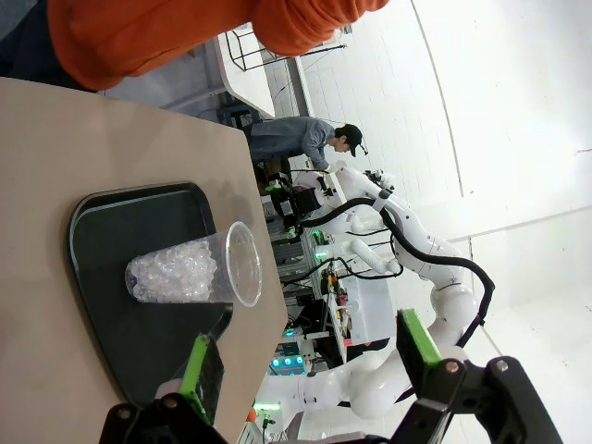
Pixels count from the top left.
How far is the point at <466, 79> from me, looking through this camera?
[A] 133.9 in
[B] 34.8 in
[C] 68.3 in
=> [A] 133.9 in
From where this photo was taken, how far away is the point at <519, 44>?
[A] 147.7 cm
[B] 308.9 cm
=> [B] 308.9 cm
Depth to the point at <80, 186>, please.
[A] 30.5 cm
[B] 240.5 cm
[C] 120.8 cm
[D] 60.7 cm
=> [A] 30.5 cm
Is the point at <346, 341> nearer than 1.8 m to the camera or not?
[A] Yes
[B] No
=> [B] No
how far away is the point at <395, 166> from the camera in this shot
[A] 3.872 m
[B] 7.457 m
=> [A] 3.872 m
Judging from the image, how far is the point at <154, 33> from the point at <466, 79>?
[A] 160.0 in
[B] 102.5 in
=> [A] 160.0 in
